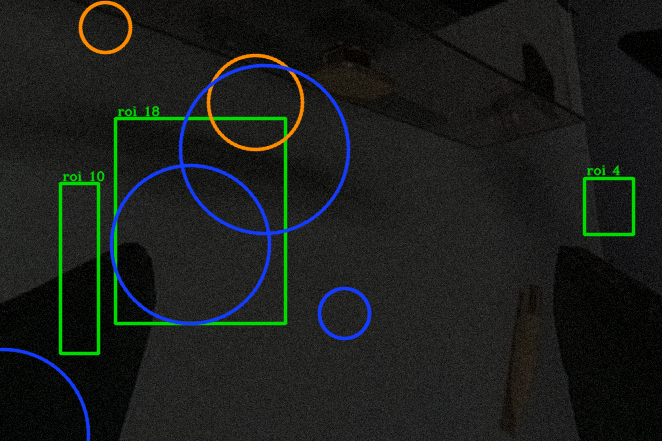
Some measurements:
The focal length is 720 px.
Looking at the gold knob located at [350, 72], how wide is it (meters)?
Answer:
0.024
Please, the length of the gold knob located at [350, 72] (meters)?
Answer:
0.034
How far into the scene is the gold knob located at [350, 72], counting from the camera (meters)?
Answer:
0.301
